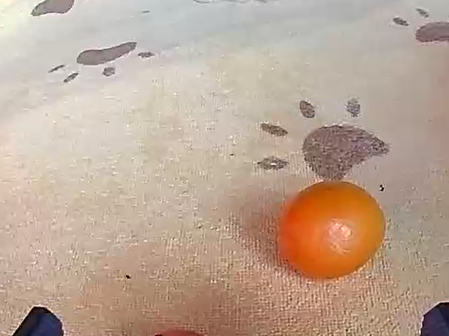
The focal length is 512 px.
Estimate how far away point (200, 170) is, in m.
0.254
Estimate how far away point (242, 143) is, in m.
0.266
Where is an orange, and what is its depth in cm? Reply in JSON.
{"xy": [330, 228], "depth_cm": 18.4}
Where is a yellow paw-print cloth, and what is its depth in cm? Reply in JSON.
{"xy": [165, 123], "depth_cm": 28.0}
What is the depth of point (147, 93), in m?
0.298
